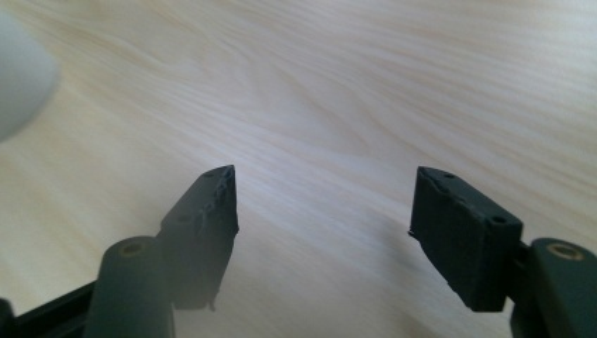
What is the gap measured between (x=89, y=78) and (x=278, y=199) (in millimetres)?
142

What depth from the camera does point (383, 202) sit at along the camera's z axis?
0.133 m

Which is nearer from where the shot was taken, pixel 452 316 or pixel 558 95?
pixel 452 316

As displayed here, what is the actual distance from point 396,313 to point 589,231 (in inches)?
3.27

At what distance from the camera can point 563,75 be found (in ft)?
0.492

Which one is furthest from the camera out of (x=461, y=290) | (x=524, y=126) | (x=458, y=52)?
(x=458, y=52)

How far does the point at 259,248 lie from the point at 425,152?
8.6cm

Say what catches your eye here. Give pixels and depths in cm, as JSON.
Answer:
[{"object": "cup", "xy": [21, 69], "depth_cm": 16.2}]

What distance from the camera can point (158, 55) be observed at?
18.5 cm

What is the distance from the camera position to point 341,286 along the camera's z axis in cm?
12.1

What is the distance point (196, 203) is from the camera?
0.077 metres

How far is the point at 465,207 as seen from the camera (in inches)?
2.89

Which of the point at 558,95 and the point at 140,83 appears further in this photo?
the point at 140,83

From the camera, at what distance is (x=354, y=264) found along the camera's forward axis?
0.124 meters

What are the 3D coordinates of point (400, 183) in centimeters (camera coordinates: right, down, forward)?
(4.6, 0.7, 13.6)

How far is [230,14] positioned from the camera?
19.4cm

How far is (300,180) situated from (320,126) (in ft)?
0.101

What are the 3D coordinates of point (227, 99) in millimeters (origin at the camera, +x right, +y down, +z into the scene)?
(-38, -37, 165)
